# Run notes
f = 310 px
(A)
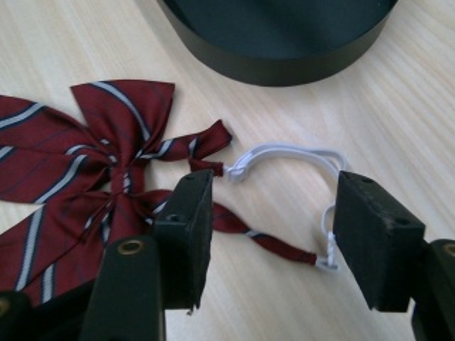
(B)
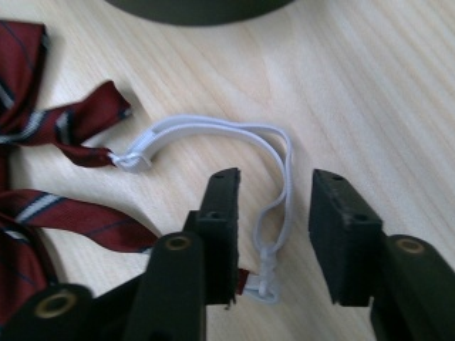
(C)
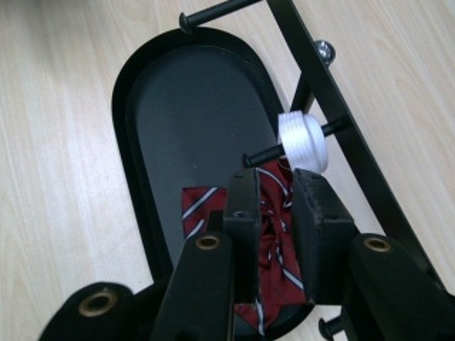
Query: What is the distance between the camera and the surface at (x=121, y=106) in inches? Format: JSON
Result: {"estimate_in": 12.7}
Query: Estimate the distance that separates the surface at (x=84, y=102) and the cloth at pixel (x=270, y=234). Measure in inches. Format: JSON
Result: {"estimate_in": 9.3}
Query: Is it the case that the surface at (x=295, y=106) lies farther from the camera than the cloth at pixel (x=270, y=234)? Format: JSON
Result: {"estimate": false}
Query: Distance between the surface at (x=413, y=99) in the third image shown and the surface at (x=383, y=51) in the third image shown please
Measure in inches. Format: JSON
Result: {"estimate_in": 2.5}
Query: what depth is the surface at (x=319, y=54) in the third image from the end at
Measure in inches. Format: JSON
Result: {"estimate_in": 6.5}
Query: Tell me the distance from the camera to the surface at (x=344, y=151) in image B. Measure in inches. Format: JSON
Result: {"estimate_in": 4.9}
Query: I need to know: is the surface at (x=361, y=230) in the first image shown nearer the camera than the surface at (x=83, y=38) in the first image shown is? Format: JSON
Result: {"estimate": true}
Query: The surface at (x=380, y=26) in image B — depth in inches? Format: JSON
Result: {"estimate_in": 5.0}
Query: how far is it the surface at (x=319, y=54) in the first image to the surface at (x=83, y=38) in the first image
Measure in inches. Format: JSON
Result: {"estimate_in": 6.3}
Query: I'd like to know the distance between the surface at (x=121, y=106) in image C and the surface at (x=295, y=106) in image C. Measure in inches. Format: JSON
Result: {"estimate_in": 8.0}
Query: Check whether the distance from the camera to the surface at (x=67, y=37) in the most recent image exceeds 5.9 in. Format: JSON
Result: {"estimate": true}
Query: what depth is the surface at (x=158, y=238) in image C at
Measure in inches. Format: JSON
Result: {"estimate_in": 11.6}
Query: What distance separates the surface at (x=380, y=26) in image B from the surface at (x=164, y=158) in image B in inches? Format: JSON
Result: {"estimate_in": 4.2}
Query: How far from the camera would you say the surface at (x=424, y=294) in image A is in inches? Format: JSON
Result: {"estimate_in": 2.6}
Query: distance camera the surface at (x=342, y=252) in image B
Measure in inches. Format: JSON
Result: {"estimate_in": 2.8}
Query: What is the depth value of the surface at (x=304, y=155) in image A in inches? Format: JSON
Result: {"estimate_in": 6.8}
